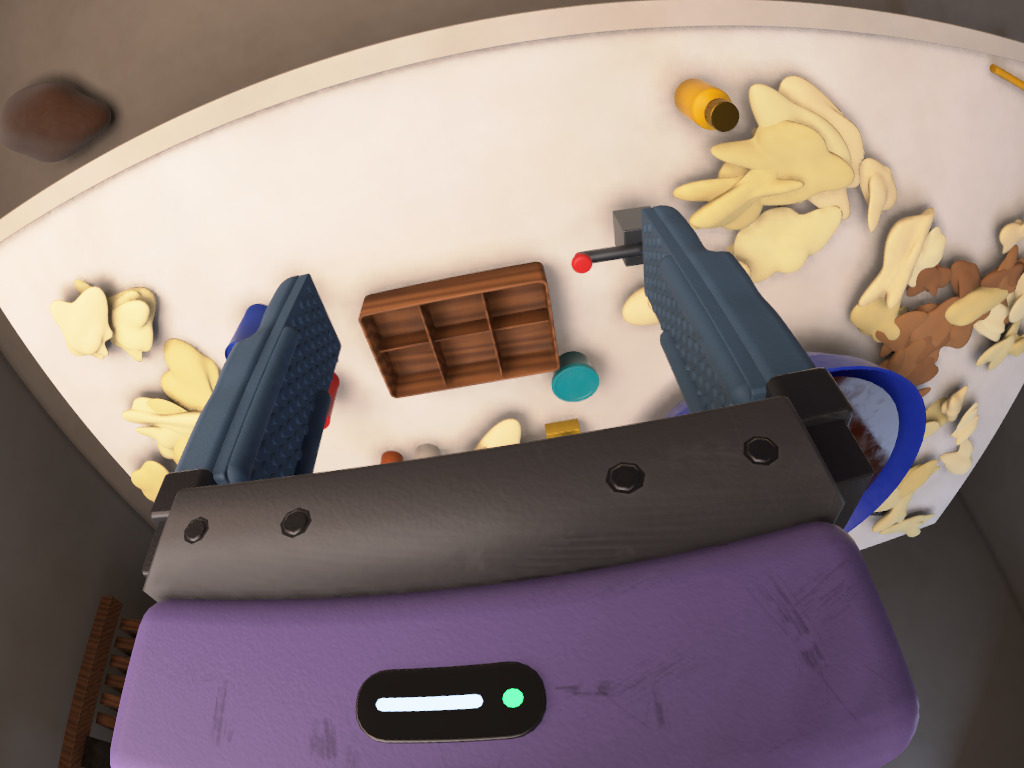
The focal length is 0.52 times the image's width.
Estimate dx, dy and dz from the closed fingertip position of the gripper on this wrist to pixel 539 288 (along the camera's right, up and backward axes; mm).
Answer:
(48, 105, -594)

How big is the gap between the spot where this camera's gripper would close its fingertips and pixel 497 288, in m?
0.539

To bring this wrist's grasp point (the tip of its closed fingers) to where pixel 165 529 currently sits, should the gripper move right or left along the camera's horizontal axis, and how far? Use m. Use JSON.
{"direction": "left", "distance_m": 0.044}

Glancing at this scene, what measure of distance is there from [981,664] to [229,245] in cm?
369.8

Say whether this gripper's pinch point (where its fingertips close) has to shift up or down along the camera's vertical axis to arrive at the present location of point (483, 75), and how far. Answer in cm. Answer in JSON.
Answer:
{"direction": "up", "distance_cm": 32.7}

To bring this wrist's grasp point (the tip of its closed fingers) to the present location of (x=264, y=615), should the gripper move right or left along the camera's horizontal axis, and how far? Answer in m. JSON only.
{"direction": "left", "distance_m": 0.020}

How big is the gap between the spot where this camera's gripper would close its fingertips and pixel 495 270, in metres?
0.578

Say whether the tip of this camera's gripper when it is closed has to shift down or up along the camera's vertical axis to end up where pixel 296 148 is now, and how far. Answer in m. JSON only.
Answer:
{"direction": "up", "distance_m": 0.263}

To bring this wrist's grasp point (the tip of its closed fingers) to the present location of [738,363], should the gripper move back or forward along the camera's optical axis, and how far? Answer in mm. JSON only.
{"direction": "back", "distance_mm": 63}

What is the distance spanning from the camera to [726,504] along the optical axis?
57 millimetres

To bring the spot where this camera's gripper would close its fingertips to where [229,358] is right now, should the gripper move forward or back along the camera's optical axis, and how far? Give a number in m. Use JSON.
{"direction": "back", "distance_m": 0.033}

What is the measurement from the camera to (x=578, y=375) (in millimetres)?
803

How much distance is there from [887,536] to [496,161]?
174.9cm

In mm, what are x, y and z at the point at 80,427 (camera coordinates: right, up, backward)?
(-2010, -203, -1899)

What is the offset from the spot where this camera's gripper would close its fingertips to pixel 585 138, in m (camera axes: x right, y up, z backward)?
(0.100, 0.272, -0.453)

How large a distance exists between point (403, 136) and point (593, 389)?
467mm

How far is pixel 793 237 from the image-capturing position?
67.9 centimetres

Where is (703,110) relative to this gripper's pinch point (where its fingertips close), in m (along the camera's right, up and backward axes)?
(0.222, 0.273, -0.359)

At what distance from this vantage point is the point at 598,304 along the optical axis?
2.539 feet

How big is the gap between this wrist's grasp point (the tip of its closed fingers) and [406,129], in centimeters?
52.5
